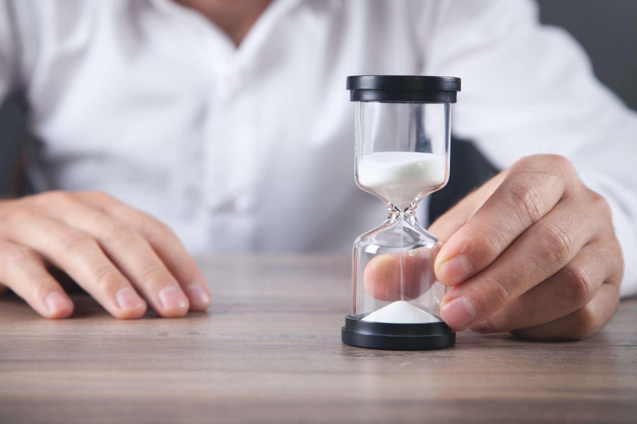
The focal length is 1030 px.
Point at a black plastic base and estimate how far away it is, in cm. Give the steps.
Pixel: (397, 335)
Endpoints: (343, 332), (453, 337)
Size in the image = √((453 - 343)² + (337 - 332)²) = 110 px
Actual size ≈ 4.5 cm
Distance from the camera = focal length · actual size / size in the image = 1030 · 4.5 / 110 = 42.1 cm
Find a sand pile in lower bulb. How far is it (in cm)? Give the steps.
Pixel: (400, 314)
Endpoints: (363, 318), (440, 320)
Size in the image = √((440 - 363)² + (320 - 318)²) = 77 px
Actual size ≈ 3.2 cm
Distance from the camera = focal length · actual size / size in the image = 1030 · 3.2 / 77 = 42.8 cm
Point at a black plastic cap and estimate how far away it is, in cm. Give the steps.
Pixel: (404, 88)
Endpoints: (345, 88), (460, 88)
Size in the image = 460 - 345 = 115 px
Actual size ≈ 4.5 cm
Distance from the camera = focal length · actual size / size in the image = 1030 · 4.5 / 115 = 40.3 cm
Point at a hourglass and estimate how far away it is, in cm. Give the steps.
Pixel: (400, 184)
Endpoints: (393, 348), (403, 76)
Size in the image = √((403 - 393)² + (348 - 76)²) = 272 px
Actual size ≈ 11.0 cm
Distance from the camera = focal length · actual size / size in the image = 1030 · 11.0 / 272 = 41.7 cm
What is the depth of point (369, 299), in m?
0.437
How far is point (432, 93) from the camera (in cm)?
40.4
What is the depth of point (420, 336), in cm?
41.3
